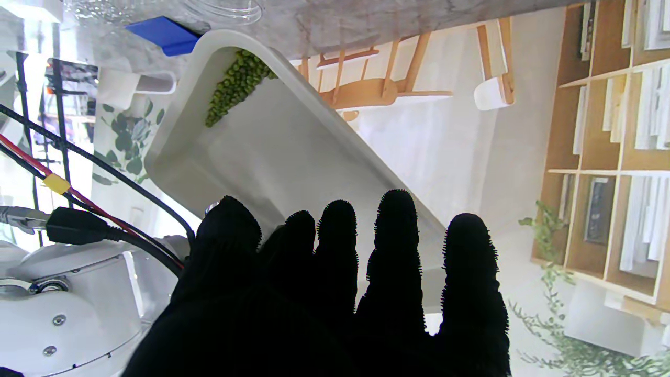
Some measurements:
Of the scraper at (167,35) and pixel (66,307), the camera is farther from the scraper at (167,35).
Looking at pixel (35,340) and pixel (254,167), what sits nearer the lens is pixel (35,340).
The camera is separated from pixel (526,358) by 345 mm.
